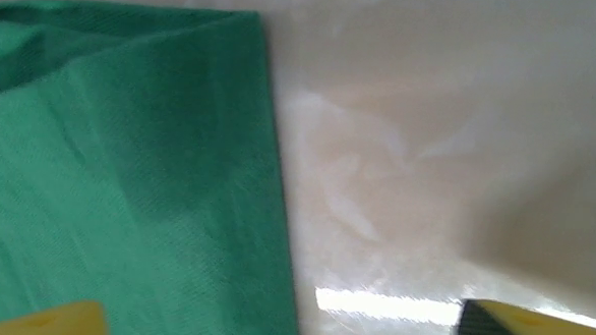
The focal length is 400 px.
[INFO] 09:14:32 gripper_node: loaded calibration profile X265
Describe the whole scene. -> A piece of green cloth with a fold near its top covers the left side of a shiny, beige surface with pale markings. Bright light reflects off the surface near the bottom, and a soft shadow falls on the right. Blurry gripper tips poke in at the two lower corners.
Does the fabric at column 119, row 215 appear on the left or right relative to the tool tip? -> Left.
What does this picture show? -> It shows a close view of a green cloth lying on a glossy beige surface, with parts of a gripper at the bottom corners.
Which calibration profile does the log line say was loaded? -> Profile X265
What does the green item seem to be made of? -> It seems to be made of woven fabric.
